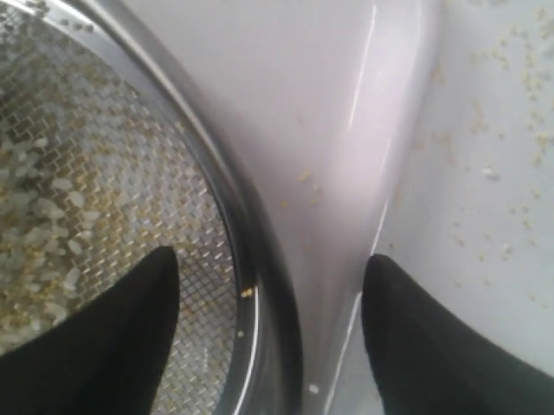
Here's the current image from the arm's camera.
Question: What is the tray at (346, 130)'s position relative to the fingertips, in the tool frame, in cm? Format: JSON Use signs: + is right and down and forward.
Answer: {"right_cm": 2.2, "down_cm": -4.4, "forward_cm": 2.4}

